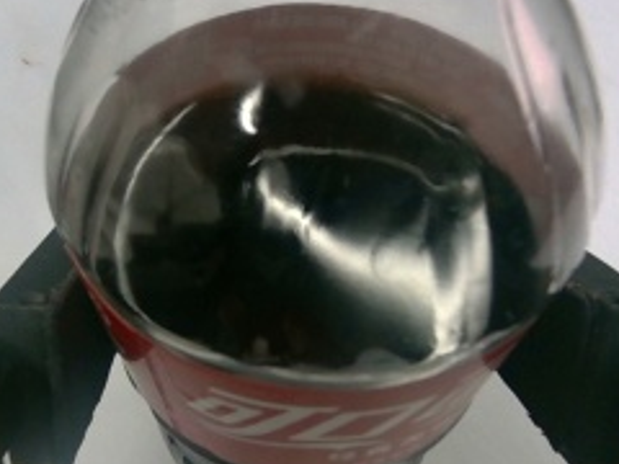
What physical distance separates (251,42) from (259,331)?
0.032 m

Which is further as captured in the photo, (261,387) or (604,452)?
(604,452)

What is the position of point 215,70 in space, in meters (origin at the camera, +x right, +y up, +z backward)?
(-0.011, 0.018, -0.061)

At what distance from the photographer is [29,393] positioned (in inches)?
2.74

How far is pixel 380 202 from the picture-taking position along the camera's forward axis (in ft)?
0.205

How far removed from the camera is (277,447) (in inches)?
2.78

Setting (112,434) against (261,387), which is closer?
(261,387)

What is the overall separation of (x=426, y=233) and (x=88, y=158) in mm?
39

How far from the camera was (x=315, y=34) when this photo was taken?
6.2 cm

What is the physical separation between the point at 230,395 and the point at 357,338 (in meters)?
0.015

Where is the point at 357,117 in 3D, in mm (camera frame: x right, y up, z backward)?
(5, 13, -63)

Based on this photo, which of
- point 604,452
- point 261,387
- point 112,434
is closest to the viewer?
point 261,387

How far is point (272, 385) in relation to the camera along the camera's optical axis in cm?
6.0

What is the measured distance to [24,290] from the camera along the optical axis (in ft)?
0.232

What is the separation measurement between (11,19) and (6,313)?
277mm

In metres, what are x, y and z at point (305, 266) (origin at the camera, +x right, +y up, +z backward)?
(-0.001, -0.004, -0.060)

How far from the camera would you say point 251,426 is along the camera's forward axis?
67 millimetres

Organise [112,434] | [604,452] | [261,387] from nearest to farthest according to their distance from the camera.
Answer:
[261,387], [604,452], [112,434]

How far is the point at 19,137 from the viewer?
9.27 inches

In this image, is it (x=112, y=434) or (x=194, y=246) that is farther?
(x=112, y=434)

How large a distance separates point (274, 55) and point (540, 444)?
0.163 meters

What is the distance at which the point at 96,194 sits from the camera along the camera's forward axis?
6.3 centimetres

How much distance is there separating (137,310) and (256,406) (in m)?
0.017
